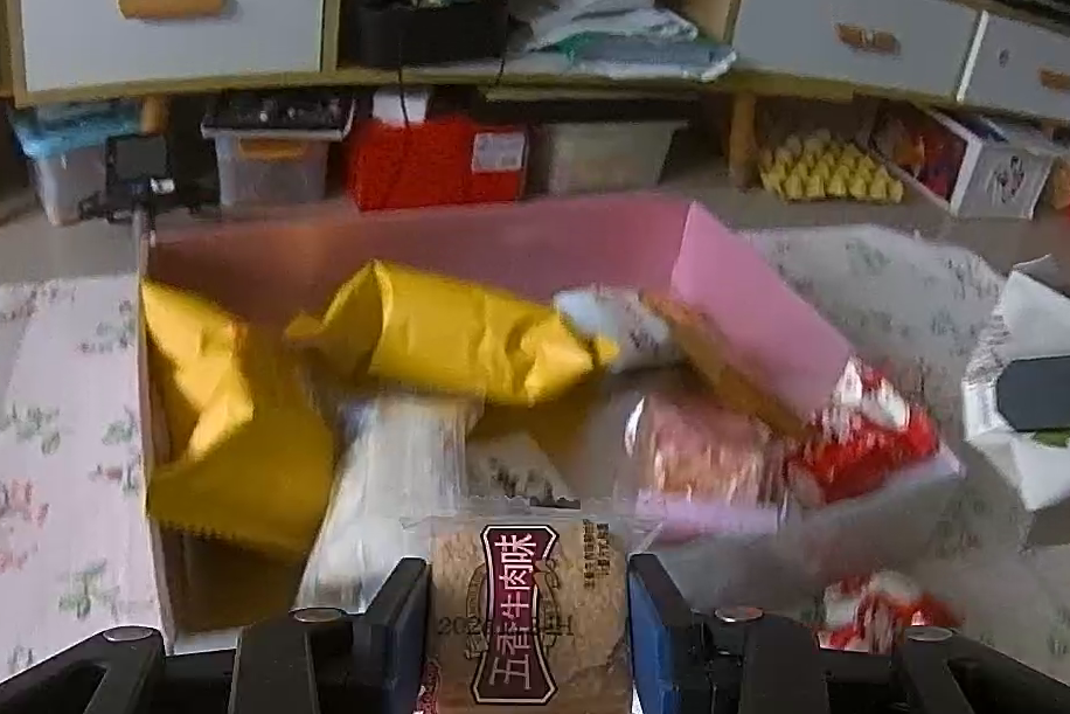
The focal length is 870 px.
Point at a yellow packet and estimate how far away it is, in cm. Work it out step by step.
Pixel: (411, 327)
Opposite edges: (326, 311), (602, 366)
Apparent size = √((602 - 326)² + (366 - 311)²) = 281 px
True size ≈ 9.4 cm
Depth = focal length × true size / apparent size = 870 × 9.4 / 281 = 29.1 cm
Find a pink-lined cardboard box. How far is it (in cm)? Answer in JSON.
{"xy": [269, 270], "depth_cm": 34.3}
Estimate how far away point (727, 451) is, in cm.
25.7
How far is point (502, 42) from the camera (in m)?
1.042
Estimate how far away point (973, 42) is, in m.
1.259
